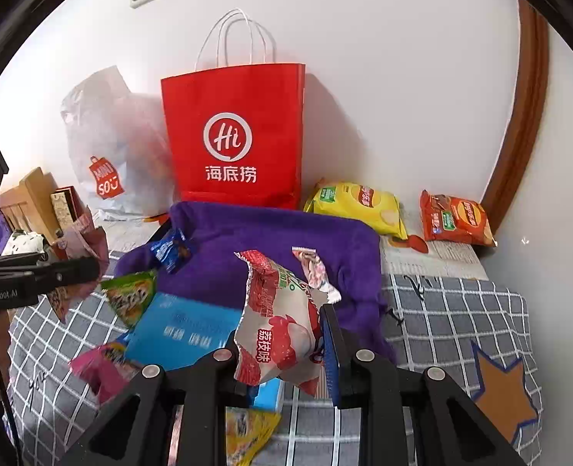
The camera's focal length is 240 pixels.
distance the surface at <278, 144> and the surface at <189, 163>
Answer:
16.8 centimeters
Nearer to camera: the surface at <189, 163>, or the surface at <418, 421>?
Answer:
the surface at <418, 421>
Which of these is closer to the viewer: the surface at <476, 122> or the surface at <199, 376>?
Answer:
the surface at <199, 376>
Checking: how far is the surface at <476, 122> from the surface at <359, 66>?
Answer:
27.4 centimeters
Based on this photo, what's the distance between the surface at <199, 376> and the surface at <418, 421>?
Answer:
7.2 centimeters
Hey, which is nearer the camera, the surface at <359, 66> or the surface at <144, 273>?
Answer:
the surface at <144, 273>
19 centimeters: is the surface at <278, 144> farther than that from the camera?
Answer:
yes
